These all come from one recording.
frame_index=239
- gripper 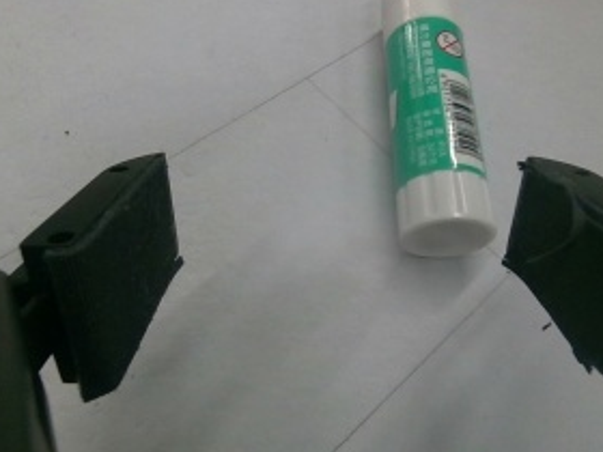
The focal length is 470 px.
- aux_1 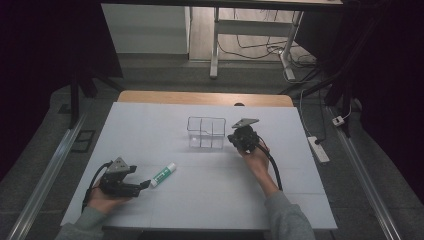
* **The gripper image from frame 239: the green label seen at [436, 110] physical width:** 2 centimetres.
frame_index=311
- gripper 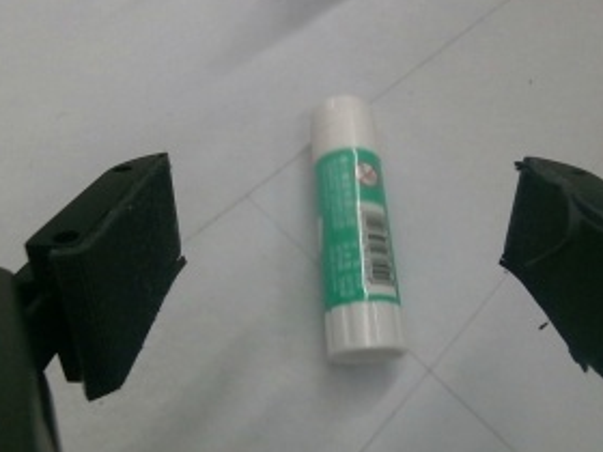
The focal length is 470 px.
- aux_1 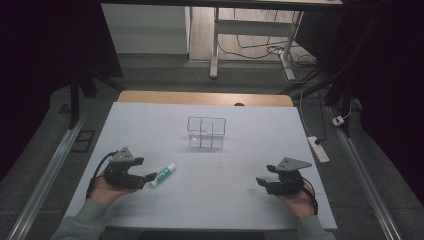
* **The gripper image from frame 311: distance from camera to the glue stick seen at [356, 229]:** 15 centimetres.
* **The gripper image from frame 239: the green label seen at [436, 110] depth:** 13 centimetres.
